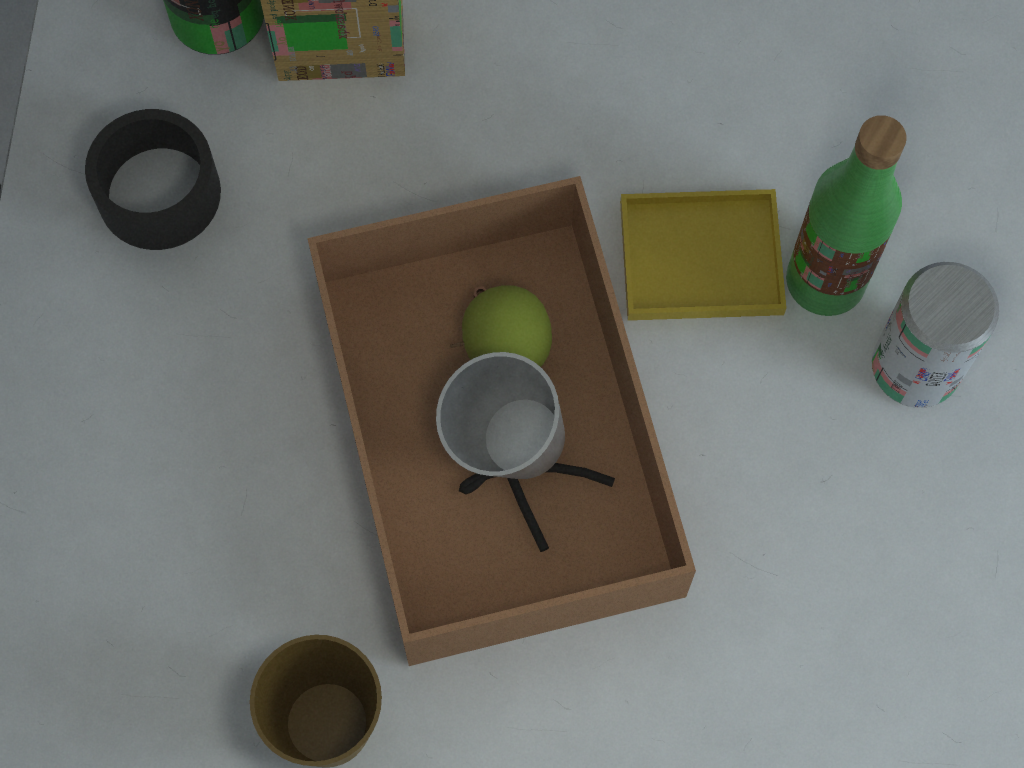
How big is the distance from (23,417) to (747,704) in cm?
55.7

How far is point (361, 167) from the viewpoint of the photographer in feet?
4.869

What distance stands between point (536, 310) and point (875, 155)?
0.273 m

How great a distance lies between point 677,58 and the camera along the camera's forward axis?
4.976 ft

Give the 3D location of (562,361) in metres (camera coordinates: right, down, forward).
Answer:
(0.037, -0.016, 1.428)

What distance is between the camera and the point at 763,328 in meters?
1.441

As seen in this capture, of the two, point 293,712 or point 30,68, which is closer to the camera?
point 293,712

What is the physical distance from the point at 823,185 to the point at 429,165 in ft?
1.061

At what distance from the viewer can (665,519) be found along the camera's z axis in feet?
4.419

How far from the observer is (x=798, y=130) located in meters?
1.496

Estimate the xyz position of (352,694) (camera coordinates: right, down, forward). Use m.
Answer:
(-0.110, 0.214, 1.343)

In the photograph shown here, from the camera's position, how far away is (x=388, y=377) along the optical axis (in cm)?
142.3

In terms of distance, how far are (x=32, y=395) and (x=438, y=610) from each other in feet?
1.109

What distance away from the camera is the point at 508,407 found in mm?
1397

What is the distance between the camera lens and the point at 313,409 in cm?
141.8

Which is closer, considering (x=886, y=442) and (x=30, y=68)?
(x=886, y=442)

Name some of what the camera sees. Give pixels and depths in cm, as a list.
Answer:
- bottle (848, 222): 130.4 cm
- tray (702, 255): 145.7 cm
